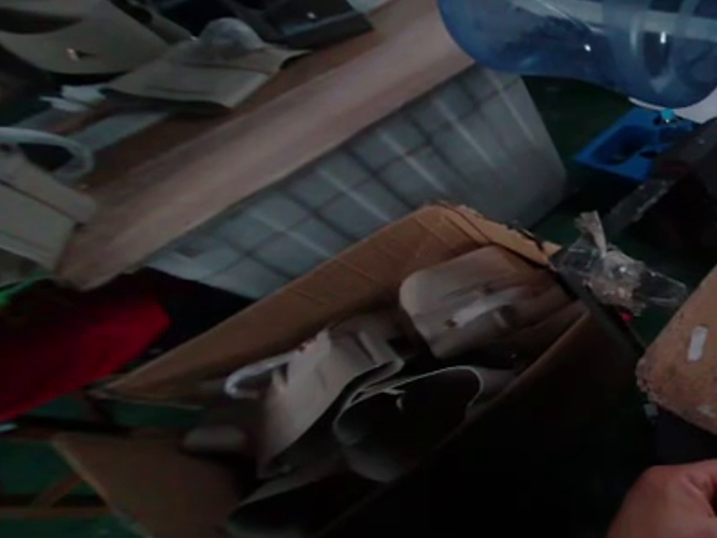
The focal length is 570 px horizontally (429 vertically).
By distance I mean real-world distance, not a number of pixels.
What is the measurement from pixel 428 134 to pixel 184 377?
2.162ft

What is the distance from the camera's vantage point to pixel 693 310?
0.390 metres

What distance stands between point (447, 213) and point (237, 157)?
0.304 m

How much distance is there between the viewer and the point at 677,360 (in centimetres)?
37.9

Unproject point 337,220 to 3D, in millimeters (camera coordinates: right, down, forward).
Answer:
(-32, -109, 1129)

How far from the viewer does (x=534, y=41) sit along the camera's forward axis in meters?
0.811

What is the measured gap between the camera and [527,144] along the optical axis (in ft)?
3.978

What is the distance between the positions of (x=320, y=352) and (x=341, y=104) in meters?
0.520

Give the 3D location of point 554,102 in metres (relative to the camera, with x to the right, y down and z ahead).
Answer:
(0.516, -0.678, 1.722)

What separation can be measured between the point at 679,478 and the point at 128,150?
3.918 feet

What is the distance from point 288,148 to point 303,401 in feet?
1.635

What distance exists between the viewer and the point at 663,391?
1.234 feet

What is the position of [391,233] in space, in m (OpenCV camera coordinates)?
(0.048, -0.081, 1.114)

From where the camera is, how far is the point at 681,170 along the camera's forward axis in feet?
1.626

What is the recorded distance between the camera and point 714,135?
0.514 metres

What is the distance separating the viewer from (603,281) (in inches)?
18.16

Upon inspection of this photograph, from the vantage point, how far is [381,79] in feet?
3.447

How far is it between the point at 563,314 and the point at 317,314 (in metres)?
0.444
